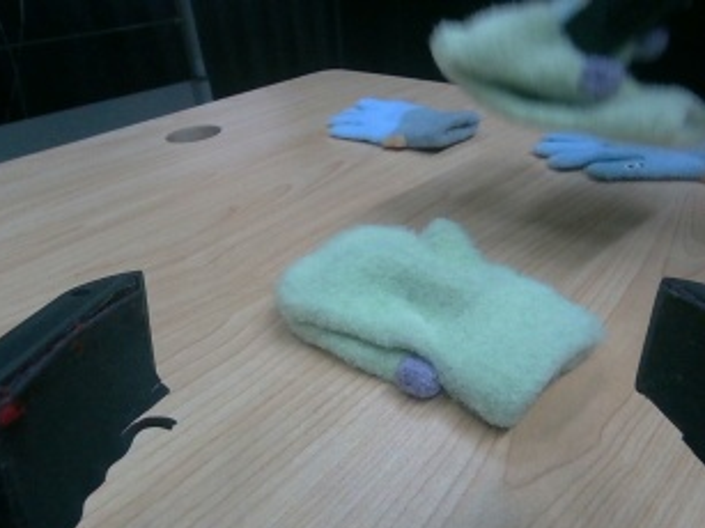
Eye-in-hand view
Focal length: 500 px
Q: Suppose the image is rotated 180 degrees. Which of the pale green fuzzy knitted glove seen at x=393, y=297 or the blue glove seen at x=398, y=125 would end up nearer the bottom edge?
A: the blue glove
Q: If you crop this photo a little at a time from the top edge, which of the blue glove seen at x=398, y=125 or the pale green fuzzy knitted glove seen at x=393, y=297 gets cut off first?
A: the blue glove
